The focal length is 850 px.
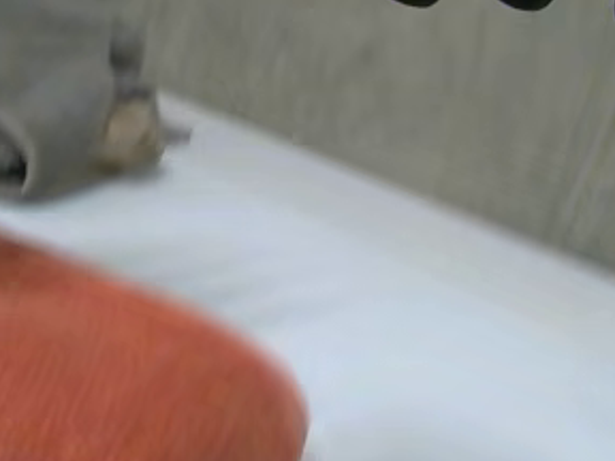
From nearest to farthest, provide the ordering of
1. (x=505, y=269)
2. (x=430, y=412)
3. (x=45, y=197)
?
(x=430, y=412) → (x=45, y=197) → (x=505, y=269)

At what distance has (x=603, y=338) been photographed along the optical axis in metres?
0.550

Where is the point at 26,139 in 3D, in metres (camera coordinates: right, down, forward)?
(-0.158, -0.051, 0.468)

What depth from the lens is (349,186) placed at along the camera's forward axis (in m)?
0.751

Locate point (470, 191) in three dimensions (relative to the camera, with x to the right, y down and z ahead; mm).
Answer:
(133, -32, 693)

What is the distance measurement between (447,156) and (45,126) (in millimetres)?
345

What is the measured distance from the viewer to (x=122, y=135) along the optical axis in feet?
1.673

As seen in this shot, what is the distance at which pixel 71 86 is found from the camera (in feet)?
1.721

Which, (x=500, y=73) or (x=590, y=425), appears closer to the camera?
(x=590, y=425)

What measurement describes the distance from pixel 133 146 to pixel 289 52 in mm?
301

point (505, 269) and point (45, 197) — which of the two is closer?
point (45, 197)

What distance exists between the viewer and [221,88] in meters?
0.830

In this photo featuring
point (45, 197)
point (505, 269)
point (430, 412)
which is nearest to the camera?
point (430, 412)

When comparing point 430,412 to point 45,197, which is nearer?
point 430,412

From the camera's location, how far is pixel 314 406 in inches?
14.03

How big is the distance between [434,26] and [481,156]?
0.375 ft

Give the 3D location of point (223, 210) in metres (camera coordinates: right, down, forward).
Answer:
(-0.058, -0.014, 0.580)

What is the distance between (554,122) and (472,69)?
8.0 centimetres

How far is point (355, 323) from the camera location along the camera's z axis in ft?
1.491

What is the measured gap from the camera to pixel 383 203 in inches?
28.87

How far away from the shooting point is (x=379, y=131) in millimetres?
736

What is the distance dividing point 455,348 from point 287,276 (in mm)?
106

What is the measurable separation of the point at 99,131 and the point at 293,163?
0.285 metres
